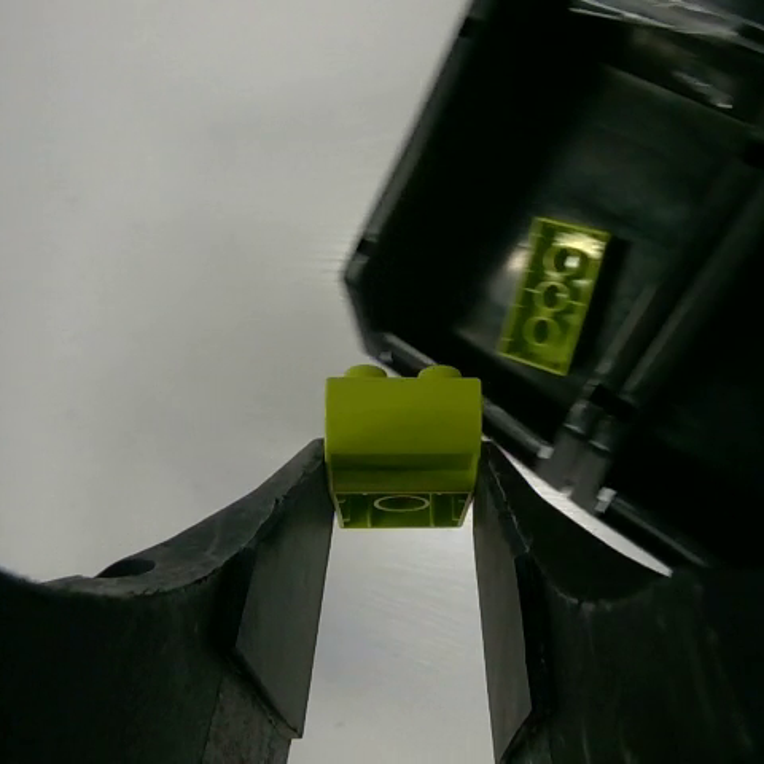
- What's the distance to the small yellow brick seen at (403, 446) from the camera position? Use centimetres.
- 13.0 centimetres
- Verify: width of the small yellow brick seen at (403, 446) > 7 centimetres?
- No
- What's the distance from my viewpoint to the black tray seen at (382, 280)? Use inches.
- 10.6 inches
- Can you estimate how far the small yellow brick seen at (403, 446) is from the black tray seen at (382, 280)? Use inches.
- 5.9 inches
